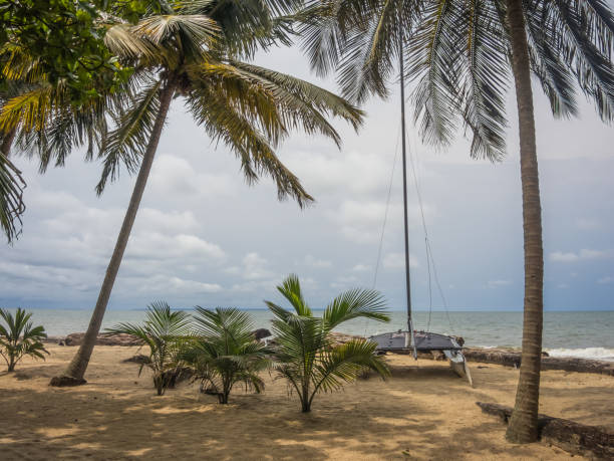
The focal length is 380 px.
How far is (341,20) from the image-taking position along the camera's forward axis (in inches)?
235

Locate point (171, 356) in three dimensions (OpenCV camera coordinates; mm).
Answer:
(-2310, 2131, 6535)

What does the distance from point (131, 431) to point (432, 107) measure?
21.9 ft

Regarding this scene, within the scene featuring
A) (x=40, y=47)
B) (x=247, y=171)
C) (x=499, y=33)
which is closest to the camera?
(x=40, y=47)

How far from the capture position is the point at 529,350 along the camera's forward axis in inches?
165

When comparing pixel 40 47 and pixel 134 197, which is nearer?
pixel 40 47

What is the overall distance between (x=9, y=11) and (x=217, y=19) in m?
7.01

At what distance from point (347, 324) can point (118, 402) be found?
49.0m

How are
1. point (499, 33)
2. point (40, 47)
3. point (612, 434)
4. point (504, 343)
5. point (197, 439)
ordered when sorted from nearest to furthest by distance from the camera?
point (40, 47) → point (612, 434) → point (197, 439) → point (499, 33) → point (504, 343)

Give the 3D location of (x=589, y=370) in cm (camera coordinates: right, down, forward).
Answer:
(630, 311, 858)

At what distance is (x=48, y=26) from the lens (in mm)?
2283

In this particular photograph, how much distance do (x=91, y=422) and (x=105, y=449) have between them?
120cm

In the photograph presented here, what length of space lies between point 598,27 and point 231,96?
6.03 m

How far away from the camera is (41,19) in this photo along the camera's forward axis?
7.43 feet

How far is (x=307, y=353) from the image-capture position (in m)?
5.31

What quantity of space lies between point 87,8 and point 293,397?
237 inches

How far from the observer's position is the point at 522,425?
4.15m

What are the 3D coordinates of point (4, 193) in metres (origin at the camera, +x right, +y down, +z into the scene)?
(-2.61, -0.32, 3.31)

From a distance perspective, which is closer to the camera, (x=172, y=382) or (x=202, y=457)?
(x=202, y=457)

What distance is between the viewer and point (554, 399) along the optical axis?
6207 mm

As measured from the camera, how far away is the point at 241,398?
6379 mm

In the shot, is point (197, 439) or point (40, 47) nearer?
point (40, 47)

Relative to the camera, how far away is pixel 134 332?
628 cm
